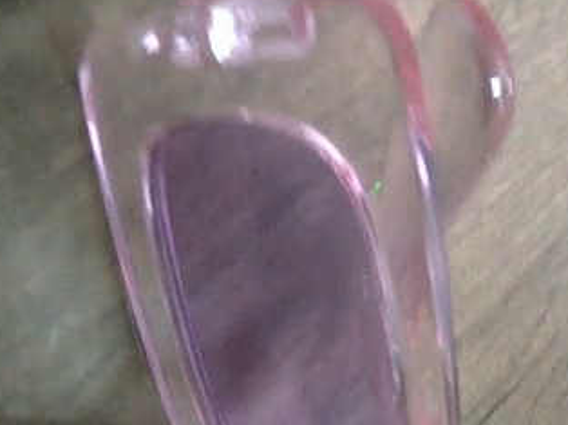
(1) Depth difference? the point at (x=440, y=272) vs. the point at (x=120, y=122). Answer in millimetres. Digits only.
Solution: 35
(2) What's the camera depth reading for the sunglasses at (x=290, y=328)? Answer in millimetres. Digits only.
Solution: 106
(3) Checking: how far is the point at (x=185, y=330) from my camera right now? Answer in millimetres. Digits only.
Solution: 96
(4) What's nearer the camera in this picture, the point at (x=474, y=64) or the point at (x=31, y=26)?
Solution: point at (x=31, y=26)
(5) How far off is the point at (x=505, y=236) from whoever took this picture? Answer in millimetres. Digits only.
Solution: 131
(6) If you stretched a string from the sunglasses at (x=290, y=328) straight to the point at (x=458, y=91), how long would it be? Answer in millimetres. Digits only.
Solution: 49
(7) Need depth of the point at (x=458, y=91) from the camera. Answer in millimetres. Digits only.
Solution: 118
